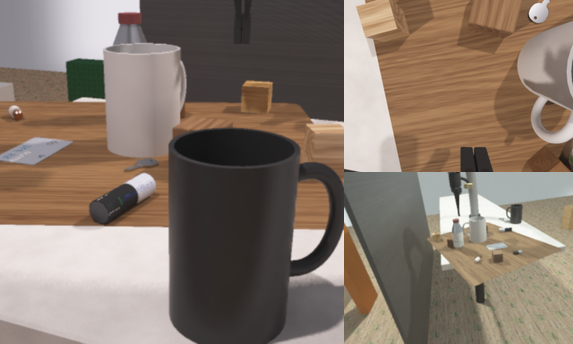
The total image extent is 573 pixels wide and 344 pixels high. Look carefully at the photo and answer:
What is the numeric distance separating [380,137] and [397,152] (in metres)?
0.032

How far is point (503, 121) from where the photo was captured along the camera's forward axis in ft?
0.803

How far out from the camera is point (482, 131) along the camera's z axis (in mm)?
247

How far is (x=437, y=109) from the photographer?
24.5 cm

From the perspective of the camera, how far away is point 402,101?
244mm

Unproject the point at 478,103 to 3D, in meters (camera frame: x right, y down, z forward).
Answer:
(0.026, 0.024, 0.242)

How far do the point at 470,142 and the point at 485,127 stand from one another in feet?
0.096

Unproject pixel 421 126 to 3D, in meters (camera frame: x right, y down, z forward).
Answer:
(-0.050, 0.055, 0.248)

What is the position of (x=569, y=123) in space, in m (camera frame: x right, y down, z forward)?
(0.088, 0.030, 0.146)

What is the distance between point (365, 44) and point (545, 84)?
218 millimetres

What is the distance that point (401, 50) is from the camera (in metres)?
0.235

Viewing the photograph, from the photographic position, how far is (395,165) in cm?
25.7

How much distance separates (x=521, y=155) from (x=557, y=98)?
0.419ft

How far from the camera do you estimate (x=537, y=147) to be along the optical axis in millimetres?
249

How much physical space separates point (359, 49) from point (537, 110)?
0.233m

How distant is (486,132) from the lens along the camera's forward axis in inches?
9.74

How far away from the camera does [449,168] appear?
10.07 inches
